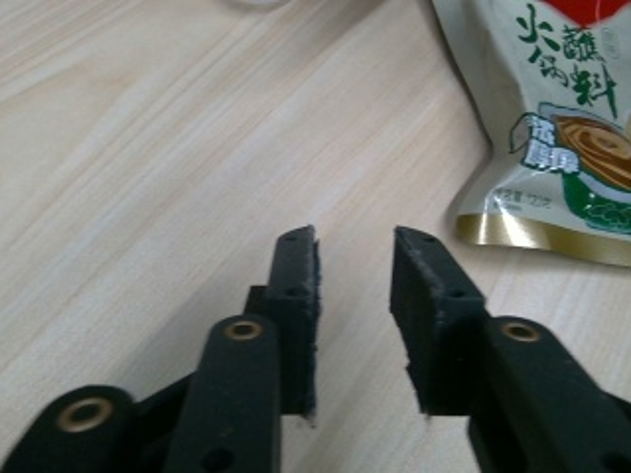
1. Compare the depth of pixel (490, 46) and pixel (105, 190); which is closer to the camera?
Pixel (105, 190).
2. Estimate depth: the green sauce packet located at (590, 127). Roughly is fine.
About 168 mm.
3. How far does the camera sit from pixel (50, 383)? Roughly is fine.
About 122 mm.
